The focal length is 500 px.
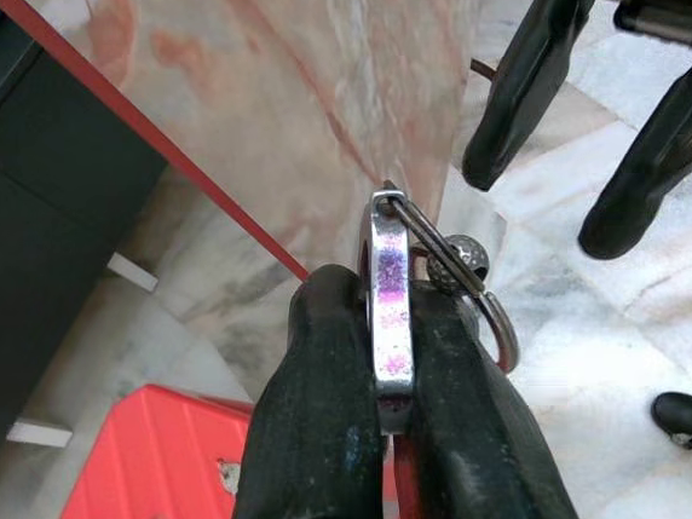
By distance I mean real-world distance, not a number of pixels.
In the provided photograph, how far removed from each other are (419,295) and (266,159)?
0.332m

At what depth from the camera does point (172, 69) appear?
0.999ft

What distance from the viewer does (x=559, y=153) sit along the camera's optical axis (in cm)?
97.0

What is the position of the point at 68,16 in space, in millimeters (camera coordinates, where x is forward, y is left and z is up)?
(245, 139, 121)

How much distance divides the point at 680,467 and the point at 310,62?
0.716 meters

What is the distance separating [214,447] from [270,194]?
0.262m

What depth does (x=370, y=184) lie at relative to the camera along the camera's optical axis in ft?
1.855

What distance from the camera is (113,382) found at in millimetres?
1080

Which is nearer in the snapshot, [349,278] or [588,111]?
[349,278]

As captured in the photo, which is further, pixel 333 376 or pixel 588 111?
pixel 588 111

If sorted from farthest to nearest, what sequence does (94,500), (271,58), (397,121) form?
(397,121) → (94,500) → (271,58)

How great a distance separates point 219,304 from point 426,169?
57.2 centimetres

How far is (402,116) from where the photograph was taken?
646 millimetres

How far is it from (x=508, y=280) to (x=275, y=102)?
621 millimetres

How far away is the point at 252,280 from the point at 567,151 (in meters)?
0.695

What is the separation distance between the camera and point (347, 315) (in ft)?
0.246

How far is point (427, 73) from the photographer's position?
0.731m

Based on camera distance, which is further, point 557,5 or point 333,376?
point 557,5

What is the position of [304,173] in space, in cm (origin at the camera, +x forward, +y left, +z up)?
(44.0, 3.8, 7.6)

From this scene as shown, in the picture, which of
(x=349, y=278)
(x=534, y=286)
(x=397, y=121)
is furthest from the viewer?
(x=534, y=286)

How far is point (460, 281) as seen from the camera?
3.50 inches

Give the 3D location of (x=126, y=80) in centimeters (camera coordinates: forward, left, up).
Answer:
(27.5, 12.3, 10.0)

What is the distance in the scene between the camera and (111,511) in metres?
0.490
